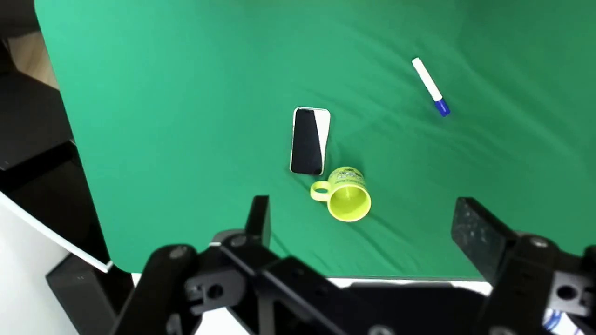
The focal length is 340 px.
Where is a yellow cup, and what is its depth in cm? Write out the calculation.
Position in the image: (346, 197)
Edge pixels: (330, 175), (358, 219)
Apparent span = √((358 - 330)² + (219 - 175)²) = 52 px
Real span ≈ 11.2 cm
Distance from the camera = focal length · real span / apparent span = 340 · 11.2 / 52 = 73.2 cm
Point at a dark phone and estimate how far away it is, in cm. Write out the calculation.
Position in the image: (307, 154)
Edge pixels: (306, 173), (311, 110)
Apparent span = √((311 - 306)² + (173 - 110)²) = 63 px
Real span ≈ 14.2 cm
Distance from the camera = focal length · real span / apparent span = 340 · 14.2 / 63 = 76.6 cm
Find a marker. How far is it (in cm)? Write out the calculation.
Position in the image: (439, 101)
Edge pixels: (415, 58), (446, 115)
Apparent span = √((446 - 415)² + (115 - 58)²) = 65 px
Real span ≈ 13.2 cm
Distance from the camera = focal length · real span / apparent span = 340 · 13.2 / 65 = 69.0 cm
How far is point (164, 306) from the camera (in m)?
0.085
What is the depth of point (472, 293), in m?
0.094
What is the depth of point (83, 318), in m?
1.365
